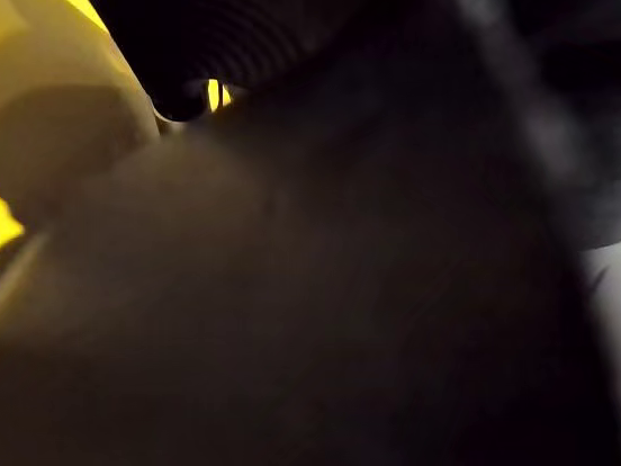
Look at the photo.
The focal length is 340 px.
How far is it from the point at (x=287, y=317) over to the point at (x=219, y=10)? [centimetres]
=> 5.8 centimetres
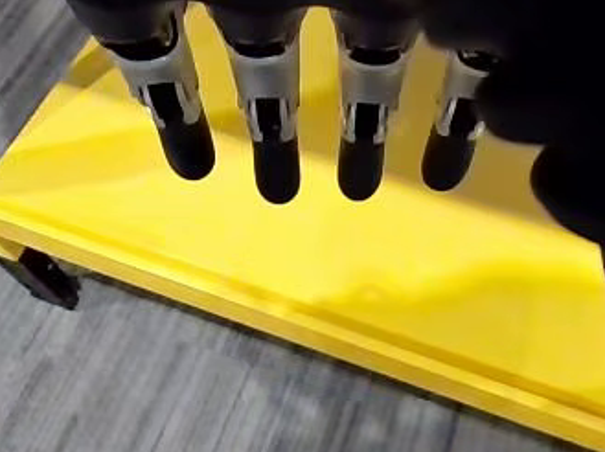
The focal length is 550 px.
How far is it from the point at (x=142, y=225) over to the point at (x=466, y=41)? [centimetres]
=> 42.3 centimetres
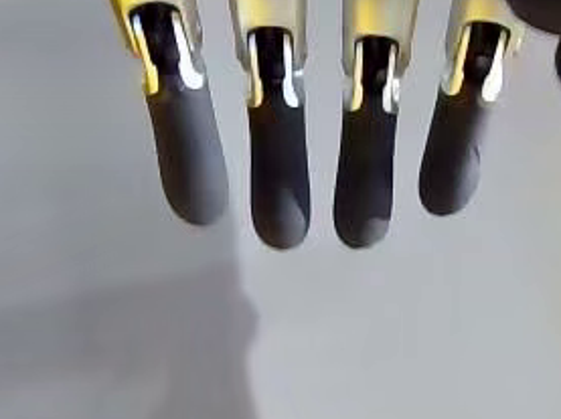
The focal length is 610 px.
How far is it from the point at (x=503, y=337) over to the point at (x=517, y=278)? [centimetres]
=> 8.5 centimetres
